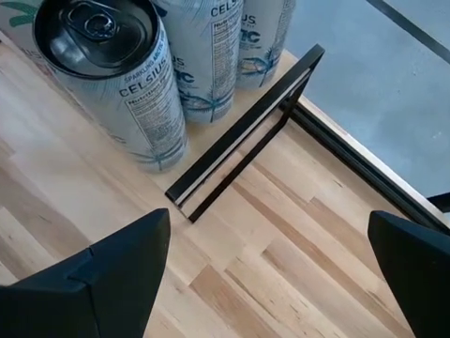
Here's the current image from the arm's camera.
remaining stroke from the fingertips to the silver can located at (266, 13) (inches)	5
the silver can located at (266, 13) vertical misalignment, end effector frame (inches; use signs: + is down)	-3
